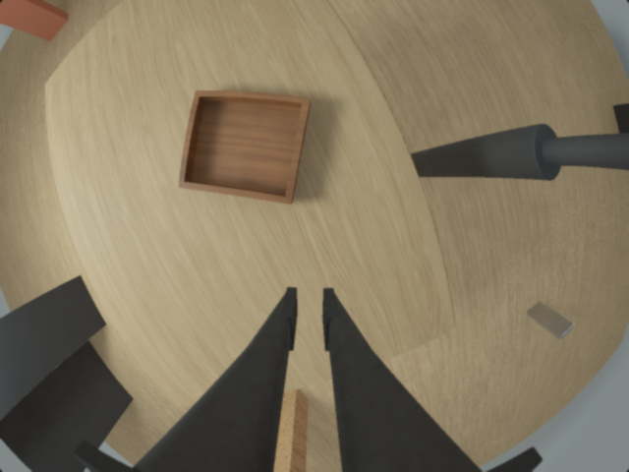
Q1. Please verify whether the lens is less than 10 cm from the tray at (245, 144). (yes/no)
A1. no

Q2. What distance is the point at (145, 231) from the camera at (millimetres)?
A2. 280 mm

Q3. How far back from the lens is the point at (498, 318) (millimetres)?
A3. 1169 mm

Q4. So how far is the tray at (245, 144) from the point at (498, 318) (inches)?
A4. 65.5 in

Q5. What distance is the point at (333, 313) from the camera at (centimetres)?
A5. 10.8 cm

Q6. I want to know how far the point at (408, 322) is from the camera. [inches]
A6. 12.1 in

